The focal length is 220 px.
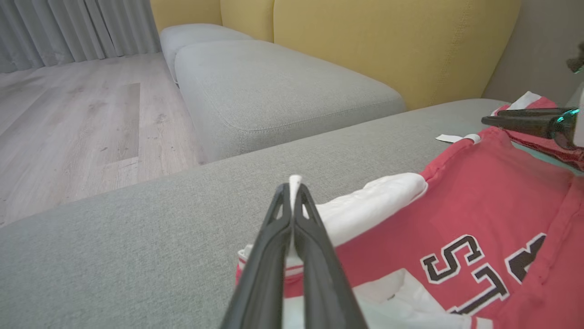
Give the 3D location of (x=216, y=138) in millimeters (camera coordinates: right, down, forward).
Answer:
(-183, -87, 540)

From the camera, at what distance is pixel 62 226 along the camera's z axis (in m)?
0.231

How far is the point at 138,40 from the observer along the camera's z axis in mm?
2648

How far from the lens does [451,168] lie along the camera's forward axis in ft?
0.898

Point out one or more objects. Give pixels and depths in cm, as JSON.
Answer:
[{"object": "garment", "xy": [479, 201], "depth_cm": 23.3}, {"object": "yellow backrest", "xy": [388, 45], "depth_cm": 71.2}]

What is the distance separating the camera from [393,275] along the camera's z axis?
0.167 m

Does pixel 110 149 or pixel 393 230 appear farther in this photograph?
pixel 110 149

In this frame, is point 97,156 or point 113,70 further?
point 113,70

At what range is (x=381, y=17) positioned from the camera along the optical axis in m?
0.705

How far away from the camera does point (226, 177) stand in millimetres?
287

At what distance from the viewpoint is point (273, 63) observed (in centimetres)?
79.0

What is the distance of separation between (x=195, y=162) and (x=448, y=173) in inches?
34.75

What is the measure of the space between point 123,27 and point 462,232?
3605mm

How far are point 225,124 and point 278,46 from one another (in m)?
0.815

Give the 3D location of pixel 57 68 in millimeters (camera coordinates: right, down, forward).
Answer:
(-2477, -1118, 2215)

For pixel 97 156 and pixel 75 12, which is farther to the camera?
pixel 75 12

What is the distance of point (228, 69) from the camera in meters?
0.744

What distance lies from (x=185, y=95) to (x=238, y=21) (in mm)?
1209
